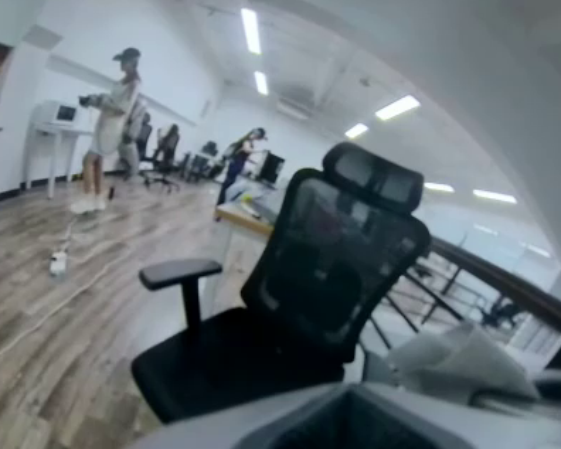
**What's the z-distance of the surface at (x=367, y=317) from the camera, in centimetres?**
58.1 centimetres

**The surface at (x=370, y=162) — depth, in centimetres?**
70.9 centimetres

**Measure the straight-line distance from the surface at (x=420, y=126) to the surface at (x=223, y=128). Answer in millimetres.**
5027 millimetres

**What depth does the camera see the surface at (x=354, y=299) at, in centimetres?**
61.0 centimetres

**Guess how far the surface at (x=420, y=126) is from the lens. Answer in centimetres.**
365.0 centimetres

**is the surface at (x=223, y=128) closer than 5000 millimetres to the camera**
No

